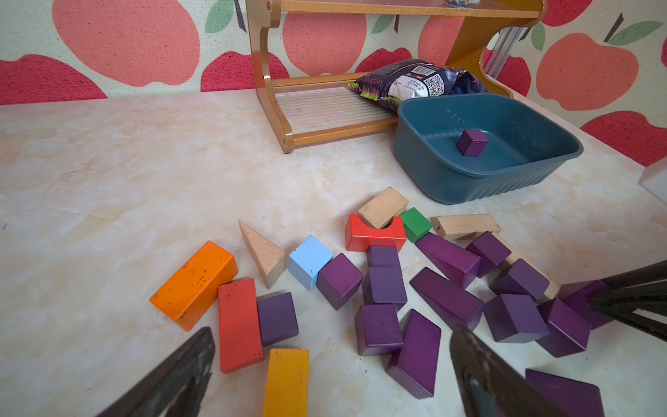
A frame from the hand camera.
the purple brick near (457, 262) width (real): 3.1 cm
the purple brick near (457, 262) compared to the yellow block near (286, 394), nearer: The yellow block
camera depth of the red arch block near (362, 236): 23.4 cm
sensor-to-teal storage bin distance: 36.5 cm
